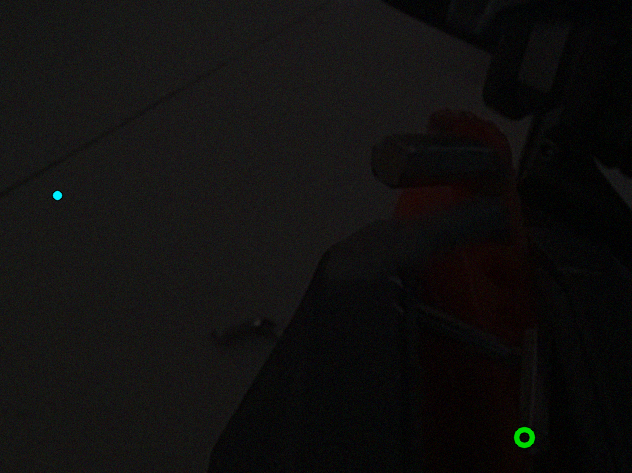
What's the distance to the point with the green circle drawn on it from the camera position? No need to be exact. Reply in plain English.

It's roughly 3in from the lens.

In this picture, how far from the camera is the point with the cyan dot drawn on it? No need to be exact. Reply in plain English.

The camera is 14in from the point with the cyan dot drawn on it.

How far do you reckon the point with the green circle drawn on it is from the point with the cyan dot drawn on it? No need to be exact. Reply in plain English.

My estimate is 12in.

